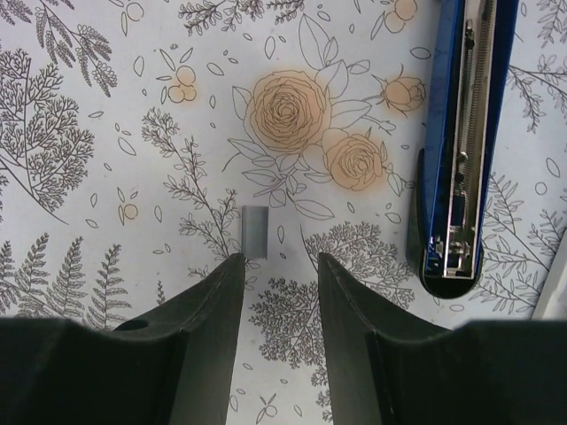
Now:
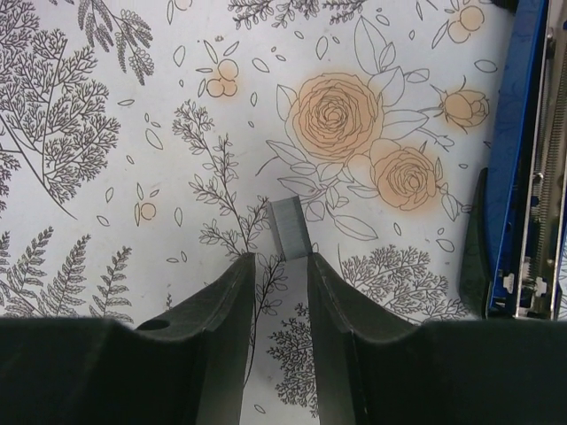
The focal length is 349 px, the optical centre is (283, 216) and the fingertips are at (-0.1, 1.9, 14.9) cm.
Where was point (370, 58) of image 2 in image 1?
[315, 54]
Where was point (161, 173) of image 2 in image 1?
[138, 177]
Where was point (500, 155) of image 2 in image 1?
[433, 136]
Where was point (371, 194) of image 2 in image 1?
[325, 179]
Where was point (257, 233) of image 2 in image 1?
[229, 221]
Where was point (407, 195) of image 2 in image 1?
[357, 177]
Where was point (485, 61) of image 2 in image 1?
[419, 48]
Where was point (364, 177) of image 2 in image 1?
[318, 164]
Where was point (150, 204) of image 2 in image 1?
[131, 205]
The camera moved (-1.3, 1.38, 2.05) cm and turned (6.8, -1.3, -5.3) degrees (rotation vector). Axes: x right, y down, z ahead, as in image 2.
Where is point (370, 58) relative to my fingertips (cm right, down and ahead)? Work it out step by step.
Same point in image 1: (315, 54)
Lens distortion: small
Corrected for the turn = (315, 54) rotated by (-6.8, 1.3, 5.3) degrees = (334, 105)
Disparity in y = 105 − 58 = 47 px
Pixels from centre = 105 − 216 = -111 px
Depth = (focal length × move down − pixels from centre × move ahead) ÷ disparity = (349 × 1.38 − (-111) × 2.05) ÷ 47 = (481.62 − (-227.55)) ÷ 47 = 709.17 ÷ 47 = 15.1 cm
Right of the camera = (x − centre x) × depth ÷ focal length = (370 − 283) × 15.1 ÷ 349 = 3.8 cm
Down from the camera = (y − centre y) × depth ÷ focal length = (58 − 216) × 15.1 ÷ 349 = -6.8 cm
From the fingertips = (right, down, depth) − fingertips = (3.8, -6.8, 15.1) − (-0.1, 1.9, 14.9) = (3.9, -8.7, 0.2) cm
Between the fingers? no
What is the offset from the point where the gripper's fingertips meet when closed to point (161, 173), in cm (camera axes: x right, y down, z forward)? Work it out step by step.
Same point in image 1: (138, 177)
Lens distortion: small
Corrected for the turn = (138, 177) rotated by (-6.8, 1.3, 5.3) degrees = (151, 206)
Disparity in y = 206 − 173 = 33 px
Pixels from centre = 206 − 216 = -10 px
Depth = (focal length × move down − pixels from centre × move ahead) ÷ disparity = (349 × 1.38 − (-10) × 2.05) ÷ 33 = (481.62 − (-20.5)) ÷ 33 = 502.12 ÷ 33 = 15.2 cm
Right of the camera = (x − centre x) × depth ÷ focal length = (161 − 283) × 15.2 ÷ 349 = -5.3 cm
Down from the camera = (y − centre y) × depth ÷ focal length = (173 − 216) × 15.2 ÷ 349 = -1.9 cm
From the fingertips = (right, down, depth) − fingertips = (-5.3, -1.9, 15.2) − (-0.1, 1.9, 14.9) = (-5.2, -3.8, 0.3) cm
Between the fingers? no
